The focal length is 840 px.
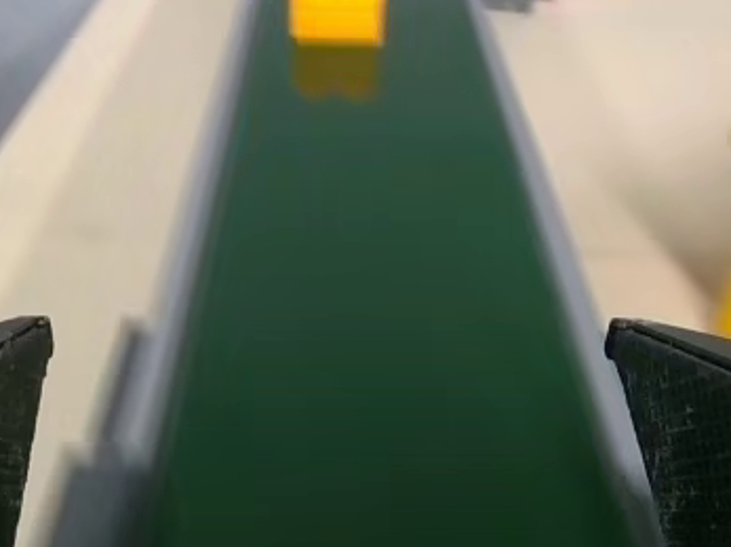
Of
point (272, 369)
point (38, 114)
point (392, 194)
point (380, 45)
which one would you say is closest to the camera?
point (272, 369)

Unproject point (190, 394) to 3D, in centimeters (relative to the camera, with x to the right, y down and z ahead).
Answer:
(-3.1, 2.2, 14.6)

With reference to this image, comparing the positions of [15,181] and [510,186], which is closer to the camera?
[510,186]

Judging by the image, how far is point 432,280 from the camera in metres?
0.177

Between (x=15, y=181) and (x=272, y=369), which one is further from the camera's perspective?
(x=15, y=181)

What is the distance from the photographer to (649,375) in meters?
0.101

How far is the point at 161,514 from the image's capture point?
125mm

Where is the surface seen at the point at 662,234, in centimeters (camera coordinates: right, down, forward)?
(11.1, -1.5, 33.0)

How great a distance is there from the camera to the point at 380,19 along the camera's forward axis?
0.920 feet

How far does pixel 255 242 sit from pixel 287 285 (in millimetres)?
17

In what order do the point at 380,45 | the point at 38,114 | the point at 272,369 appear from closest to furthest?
1. the point at 272,369
2. the point at 380,45
3. the point at 38,114

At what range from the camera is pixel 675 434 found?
95 millimetres

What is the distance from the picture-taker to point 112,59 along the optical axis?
1.461 feet

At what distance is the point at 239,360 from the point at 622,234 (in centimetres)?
21.3

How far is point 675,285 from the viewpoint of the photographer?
30.6cm

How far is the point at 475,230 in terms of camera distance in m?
0.194

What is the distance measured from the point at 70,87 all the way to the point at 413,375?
332 mm

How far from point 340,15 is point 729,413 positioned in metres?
0.218

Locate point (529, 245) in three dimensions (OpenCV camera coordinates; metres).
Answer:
(0.036, -0.006, 0.190)

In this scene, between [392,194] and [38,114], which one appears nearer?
[392,194]

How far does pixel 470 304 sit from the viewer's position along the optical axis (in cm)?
17.2

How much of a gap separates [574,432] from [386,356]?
35 mm

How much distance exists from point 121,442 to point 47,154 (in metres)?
0.266
